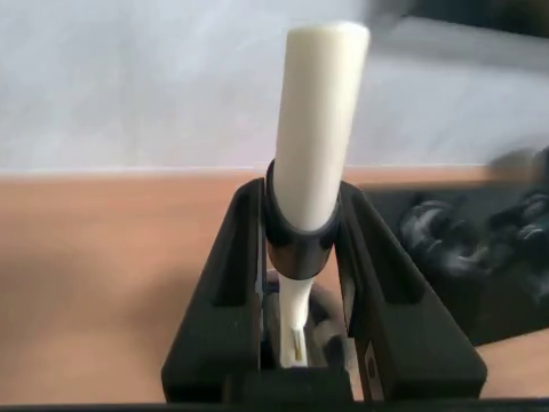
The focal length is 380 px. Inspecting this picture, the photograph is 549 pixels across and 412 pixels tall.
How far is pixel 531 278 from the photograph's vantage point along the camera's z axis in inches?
31.38

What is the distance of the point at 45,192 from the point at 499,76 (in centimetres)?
98.0

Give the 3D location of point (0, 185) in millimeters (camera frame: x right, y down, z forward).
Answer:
(-451, -33, 604)

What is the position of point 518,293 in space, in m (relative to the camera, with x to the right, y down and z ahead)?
(0.498, 0.179, 0.756)

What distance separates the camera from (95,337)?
472 millimetres

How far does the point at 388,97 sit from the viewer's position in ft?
2.662

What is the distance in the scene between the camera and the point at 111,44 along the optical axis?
0.558 metres

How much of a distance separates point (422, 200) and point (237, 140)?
1.502ft

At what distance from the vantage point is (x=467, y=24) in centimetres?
63.1

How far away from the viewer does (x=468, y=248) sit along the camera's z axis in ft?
2.652

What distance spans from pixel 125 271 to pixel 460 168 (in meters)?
0.958

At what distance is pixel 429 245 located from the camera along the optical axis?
2.536 feet

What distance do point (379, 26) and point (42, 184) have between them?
2.028ft

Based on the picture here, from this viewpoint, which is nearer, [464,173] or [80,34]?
[80,34]

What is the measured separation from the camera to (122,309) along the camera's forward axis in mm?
508

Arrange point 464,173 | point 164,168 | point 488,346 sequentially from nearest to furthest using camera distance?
1. point 488,346
2. point 164,168
3. point 464,173

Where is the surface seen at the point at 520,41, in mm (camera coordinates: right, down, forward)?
(465, -310, 704)

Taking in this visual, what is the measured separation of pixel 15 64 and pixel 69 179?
0.199m

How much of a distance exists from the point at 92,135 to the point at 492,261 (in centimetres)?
84.2

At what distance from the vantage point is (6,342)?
1.438 ft

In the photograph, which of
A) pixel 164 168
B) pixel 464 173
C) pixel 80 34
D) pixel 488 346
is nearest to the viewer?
pixel 80 34
